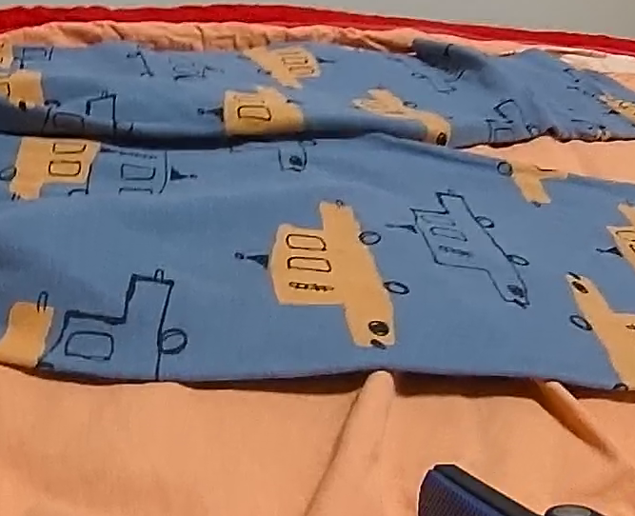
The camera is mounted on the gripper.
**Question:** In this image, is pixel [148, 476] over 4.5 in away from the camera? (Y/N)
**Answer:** Y

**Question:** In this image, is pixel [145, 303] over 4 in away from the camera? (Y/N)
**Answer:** Y

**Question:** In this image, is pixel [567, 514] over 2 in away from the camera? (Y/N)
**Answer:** Y

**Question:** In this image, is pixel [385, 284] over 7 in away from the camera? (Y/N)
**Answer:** Y

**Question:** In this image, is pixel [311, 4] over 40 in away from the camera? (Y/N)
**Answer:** Y

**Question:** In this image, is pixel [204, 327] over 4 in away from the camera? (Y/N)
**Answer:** Y

